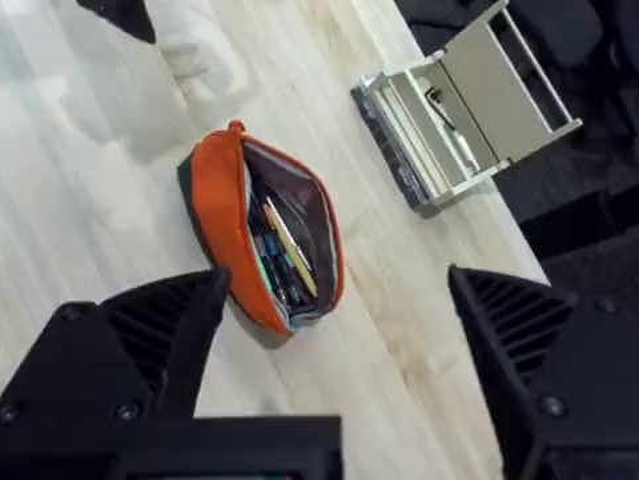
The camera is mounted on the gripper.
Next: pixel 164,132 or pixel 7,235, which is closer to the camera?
pixel 7,235
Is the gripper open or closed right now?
The gripper is open, with its two jaws spread wide apart.
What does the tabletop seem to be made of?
It looks like pale wood, or a surface with a wood-grain finish.
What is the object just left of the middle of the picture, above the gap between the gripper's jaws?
It is an unzipped orange pouch with pens and pencils inside.
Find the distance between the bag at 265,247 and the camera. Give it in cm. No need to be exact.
51
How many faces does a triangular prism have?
Five faces
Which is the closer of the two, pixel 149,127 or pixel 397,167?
pixel 149,127
